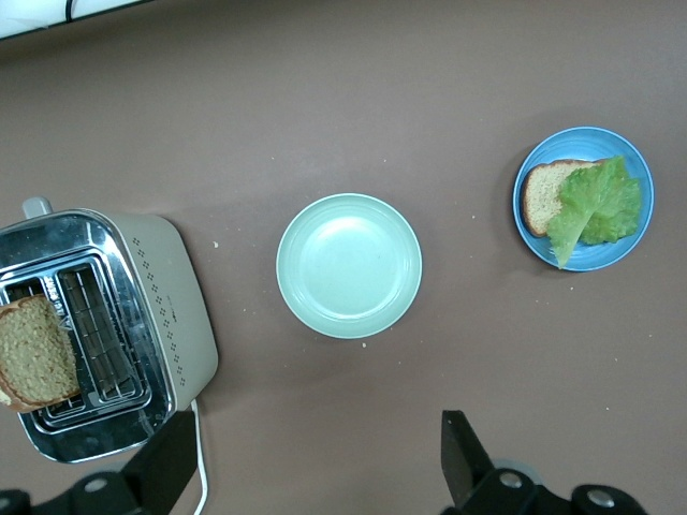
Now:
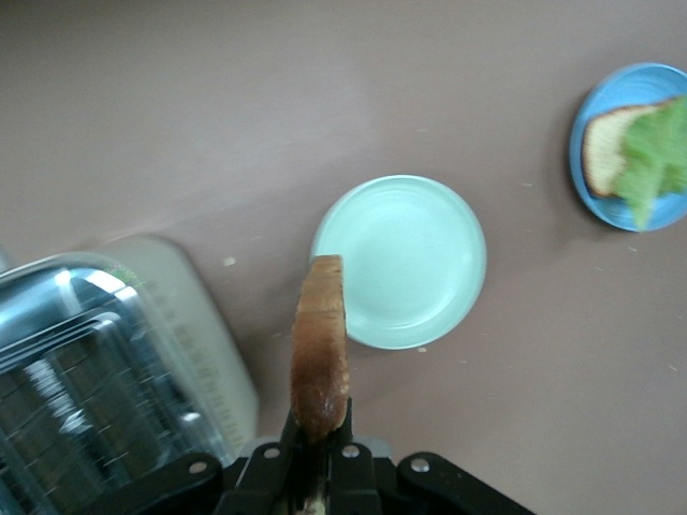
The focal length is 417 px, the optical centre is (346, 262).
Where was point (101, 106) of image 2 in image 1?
[140, 116]
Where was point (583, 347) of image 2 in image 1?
[515, 369]
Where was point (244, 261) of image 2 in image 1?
[226, 246]
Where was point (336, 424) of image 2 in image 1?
on the gripper
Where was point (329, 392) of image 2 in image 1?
moved
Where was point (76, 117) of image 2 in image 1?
[121, 122]
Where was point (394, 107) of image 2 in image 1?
[363, 140]
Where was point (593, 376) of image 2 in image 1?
[522, 398]
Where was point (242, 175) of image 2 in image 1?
[234, 179]
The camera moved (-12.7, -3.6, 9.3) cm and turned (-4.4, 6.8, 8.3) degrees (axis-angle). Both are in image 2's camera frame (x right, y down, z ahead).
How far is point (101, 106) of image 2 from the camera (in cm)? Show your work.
Match in image 1: (140, 116)
Lens distortion: small
Without the rotation = (140, 116) rotated by (4.4, -6.8, -8.3) degrees = (43, 105)
Shift in x = 43 - 101 = -58 px
Pixels from centre = 43 - 346 = -303 px
Depth = (focal length × move right - pixels from centre × move ahead) / shift = (417 × (-12.7) - (-303) × 9.3) / (-58) = (-5295.9 - (-2817.9)) / (-58) = -2478 / (-58) = 42.7 cm
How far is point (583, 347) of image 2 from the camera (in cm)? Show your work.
Match in image 1: (515, 369)
Lens distortion: small
Without the rotation = (515, 369) rotated by (4.4, -6.8, -8.3) degrees = (468, 311)
Shift in x = 468 - 583 = -115 px
Pixels from centre = 468 - 346 = 122 px
Depth = (focal length × move right - pixels from centre × move ahead) / shift = (417 × (-12.7) - 122 × 9.3) / (-115) = (-5295.9 - 1134.6) / (-115) = -6430.5 / (-115) = 55.9 cm
